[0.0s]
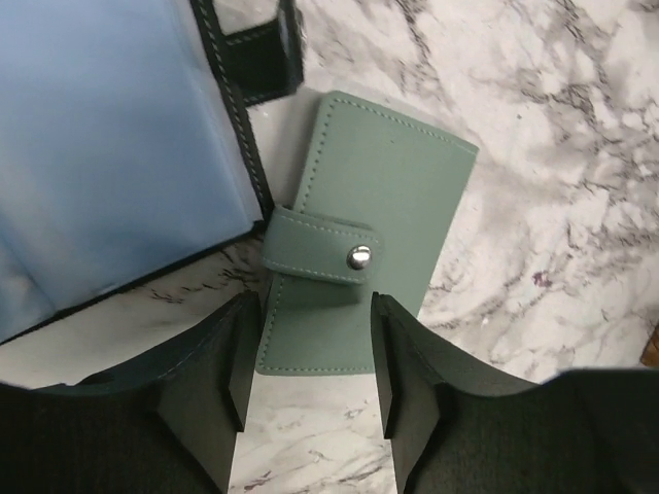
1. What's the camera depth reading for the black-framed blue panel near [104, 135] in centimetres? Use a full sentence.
The distance between the camera and the black-framed blue panel near [104, 135] comes out to 10.6 centimeters.
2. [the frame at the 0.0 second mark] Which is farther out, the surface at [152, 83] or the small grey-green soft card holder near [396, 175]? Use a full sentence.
Of the surface at [152, 83] and the small grey-green soft card holder near [396, 175], the one with the larger depth is the small grey-green soft card holder near [396, 175].
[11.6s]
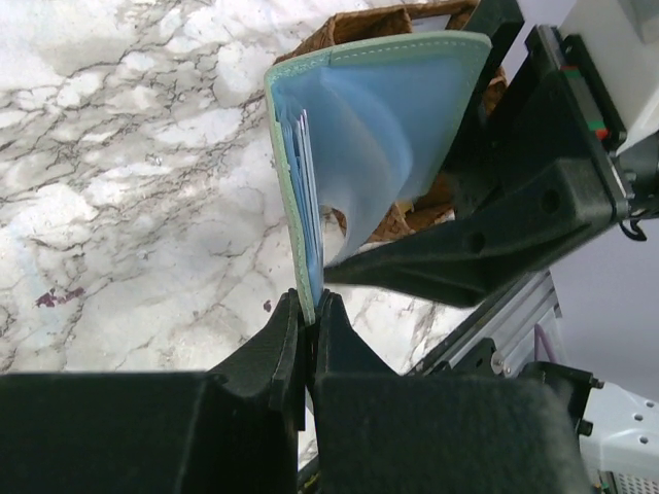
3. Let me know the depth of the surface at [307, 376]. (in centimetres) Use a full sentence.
In camera coordinates, the surface at [307, 376] has a depth of 11.3 centimeters.
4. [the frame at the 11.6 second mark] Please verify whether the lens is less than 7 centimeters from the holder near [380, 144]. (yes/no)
No
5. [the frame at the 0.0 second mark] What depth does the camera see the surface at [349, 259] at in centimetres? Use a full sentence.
Along the camera's viewing axis, the surface at [349, 259] is 14.5 centimeters out.
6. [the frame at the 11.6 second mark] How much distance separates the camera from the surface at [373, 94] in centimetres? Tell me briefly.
The surface at [373, 94] sits 14.6 centimeters from the camera.
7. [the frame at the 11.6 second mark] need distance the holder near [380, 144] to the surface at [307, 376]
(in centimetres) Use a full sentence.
The straight-line distance between the holder near [380, 144] and the surface at [307, 376] is 9.2 centimeters.
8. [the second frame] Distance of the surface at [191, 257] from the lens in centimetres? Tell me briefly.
The camera depth at the surface at [191, 257] is 29.9 centimeters.
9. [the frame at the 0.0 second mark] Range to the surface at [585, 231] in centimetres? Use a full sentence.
The estimated depth of the surface at [585, 231] from the camera is 26.0 centimeters.
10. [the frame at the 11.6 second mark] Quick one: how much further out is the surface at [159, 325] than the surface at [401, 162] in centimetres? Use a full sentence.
Compared with the surface at [401, 162], the surface at [159, 325] is farther from the lens by 11.7 centimeters.
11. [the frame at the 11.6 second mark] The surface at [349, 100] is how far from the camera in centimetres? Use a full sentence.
Measured from the camera, the surface at [349, 100] is 14.3 centimeters away.
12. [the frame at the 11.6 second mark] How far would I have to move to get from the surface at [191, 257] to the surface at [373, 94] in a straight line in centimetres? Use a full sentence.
In the real scene, the surface at [191, 257] and the surface at [373, 94] are separated by 20.4 centimeters, point to point.
